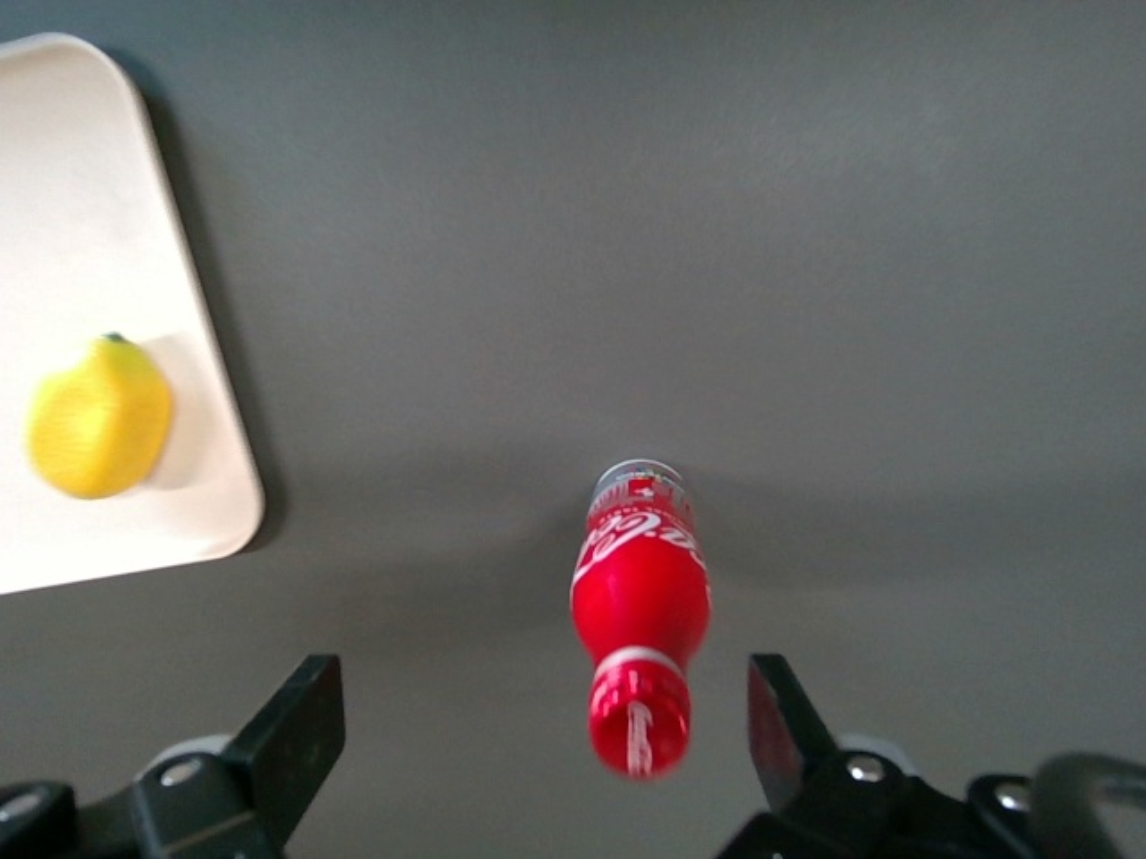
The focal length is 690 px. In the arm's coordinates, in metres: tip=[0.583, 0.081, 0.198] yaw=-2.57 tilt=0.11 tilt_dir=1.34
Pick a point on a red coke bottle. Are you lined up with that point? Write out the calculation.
Red coke bottle: pixel (638, 598)
Where the gripper would land: (594, 455)
Error right in the picture: about 0.023 m
Error up in the picture: about -0.009 m
Picture right, in the arm's axes = (cos(yaw), sin(yaw)) = (cos(-2.57), sin(-2.57)) = (-0.841, -0.541)
Picture up, in the arm's axes = (-sin(yaw), cos(yaw)) = (0.541, -0.841)
Move = error right * picture right + error up * picture up = 0.023 * (-0.841, -0.541) + (-0.009) * (0.541, -0.841) = (-0.024, -0.005) m
New position = tip + move = (0.583, 0.081) + (-0.024, -0.005) = (0.559, 0.076) m
Length of the move = sqrt((-0.024)^2 + (-0.005)^2) = 0.025 m
Lined up (within 0.02 m)? 0.025 >= 0.02, so no
